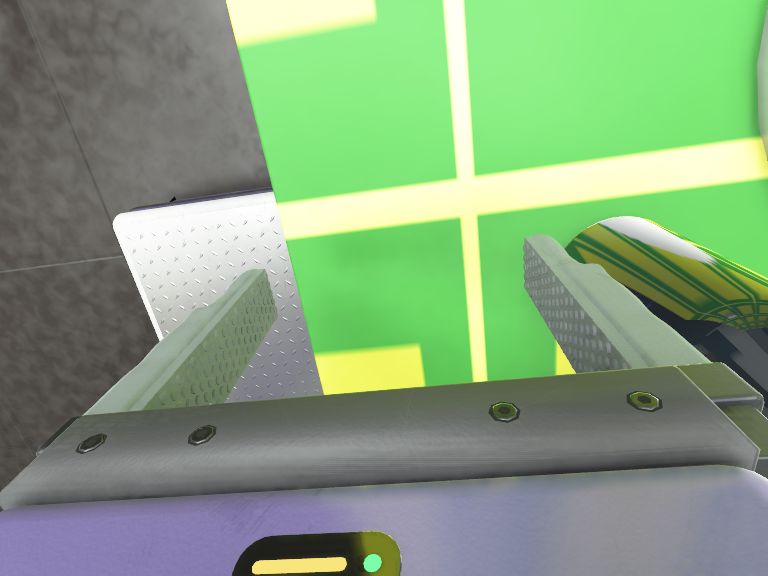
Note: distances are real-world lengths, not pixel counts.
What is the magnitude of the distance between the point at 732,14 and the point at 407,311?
204 millimetres

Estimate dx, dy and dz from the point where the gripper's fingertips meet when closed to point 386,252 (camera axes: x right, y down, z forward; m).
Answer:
(-0.003, -0.016, 0.054)

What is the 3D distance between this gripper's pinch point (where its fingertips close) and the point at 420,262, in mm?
58

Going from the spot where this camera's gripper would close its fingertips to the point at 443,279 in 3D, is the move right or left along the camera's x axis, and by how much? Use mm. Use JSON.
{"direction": "right", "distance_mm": 30}

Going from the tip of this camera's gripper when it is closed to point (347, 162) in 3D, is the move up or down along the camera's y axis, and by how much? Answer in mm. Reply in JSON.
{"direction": "up", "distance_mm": 61}

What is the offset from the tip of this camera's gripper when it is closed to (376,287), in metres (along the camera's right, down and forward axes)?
(-0.009, 0.004, 0.063)

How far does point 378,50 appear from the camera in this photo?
0.654ft

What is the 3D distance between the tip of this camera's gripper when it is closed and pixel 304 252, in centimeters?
7.7

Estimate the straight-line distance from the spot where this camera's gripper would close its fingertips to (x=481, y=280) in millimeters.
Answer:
77

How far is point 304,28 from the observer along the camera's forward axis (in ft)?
0.648

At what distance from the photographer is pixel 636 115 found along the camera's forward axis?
20.4 centimetres

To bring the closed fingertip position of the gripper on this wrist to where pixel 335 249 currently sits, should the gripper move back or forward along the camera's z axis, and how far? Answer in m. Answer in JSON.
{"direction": "forward", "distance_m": 0.055}

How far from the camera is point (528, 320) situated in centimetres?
25.1

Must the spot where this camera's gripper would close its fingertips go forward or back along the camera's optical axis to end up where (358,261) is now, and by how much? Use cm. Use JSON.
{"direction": "forward", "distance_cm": 5.7}

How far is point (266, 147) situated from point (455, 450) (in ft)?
0.655

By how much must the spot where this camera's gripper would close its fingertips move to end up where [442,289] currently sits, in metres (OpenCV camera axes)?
(0.030, 0.005, 0.061)

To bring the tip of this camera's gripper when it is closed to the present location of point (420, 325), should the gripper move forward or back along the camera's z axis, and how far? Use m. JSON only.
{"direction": "forward", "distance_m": 0.071}

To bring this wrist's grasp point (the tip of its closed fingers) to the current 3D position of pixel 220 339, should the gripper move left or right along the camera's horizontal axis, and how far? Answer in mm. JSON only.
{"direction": "left", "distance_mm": 59}

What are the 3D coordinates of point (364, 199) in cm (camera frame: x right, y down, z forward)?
(-1.0, -4.8, 22.8)

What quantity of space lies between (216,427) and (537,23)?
0.210 metres
